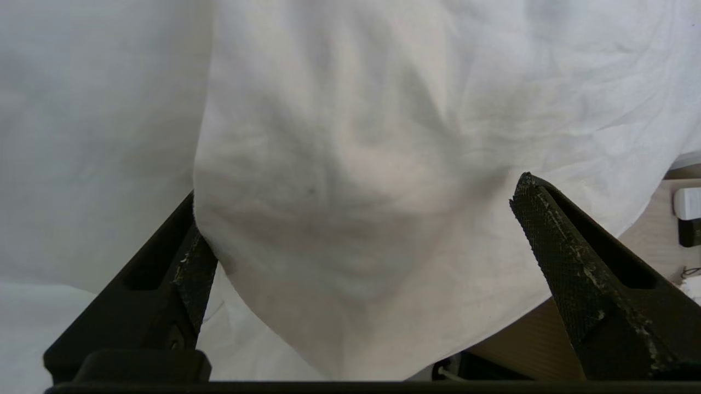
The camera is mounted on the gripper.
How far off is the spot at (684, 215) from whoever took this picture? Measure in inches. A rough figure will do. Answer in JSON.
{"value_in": 22}

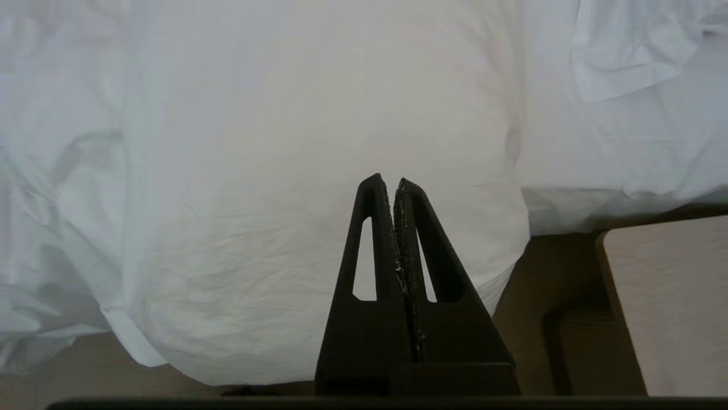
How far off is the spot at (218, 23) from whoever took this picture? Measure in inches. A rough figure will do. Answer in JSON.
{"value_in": 13}

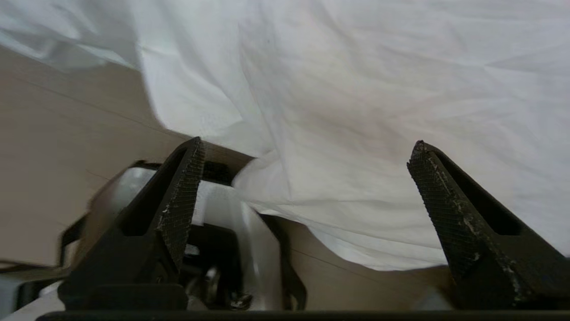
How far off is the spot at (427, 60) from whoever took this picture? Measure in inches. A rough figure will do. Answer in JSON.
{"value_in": 7}

